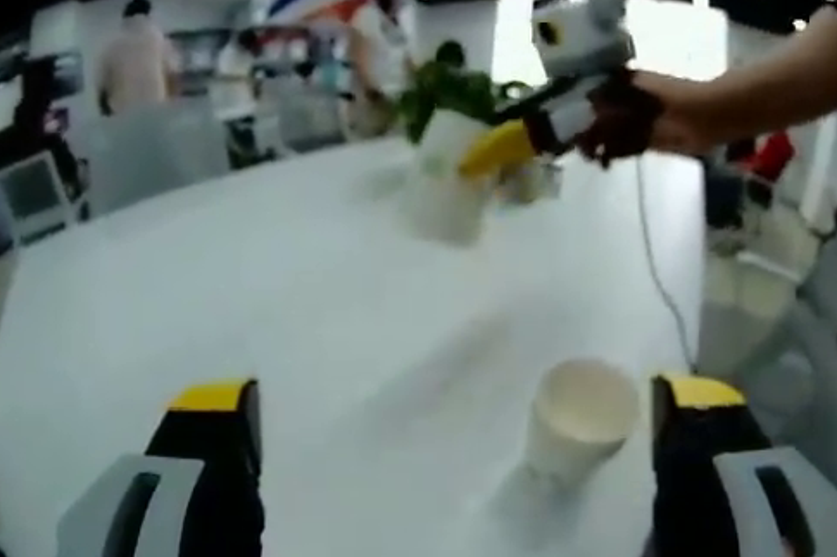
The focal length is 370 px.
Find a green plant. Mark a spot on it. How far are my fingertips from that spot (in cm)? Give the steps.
Where the fingertips would meet: at (439, 367), depth ≈ 12.4 cm
Green plant: at (440, 85), depth ≈ 75.2 cm
Forward = object depth - fingertip depth = 75.2 - 12.4 = 62.8 cm
Right of the fingertips ≈ -1.0 cm
Down from the fingertips ≈ -35.2 cm
Straight-line distance = sqrt(forward^2 + right^2 + down^2) = sqrt(62.8^2 + (-1.0)^2 + (-35.2)^2) = 72.0 cm
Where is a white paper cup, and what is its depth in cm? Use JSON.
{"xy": [587, 404], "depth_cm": 20.1}
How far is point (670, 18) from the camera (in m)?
3.769
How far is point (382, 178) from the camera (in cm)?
95.6
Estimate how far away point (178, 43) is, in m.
3.388
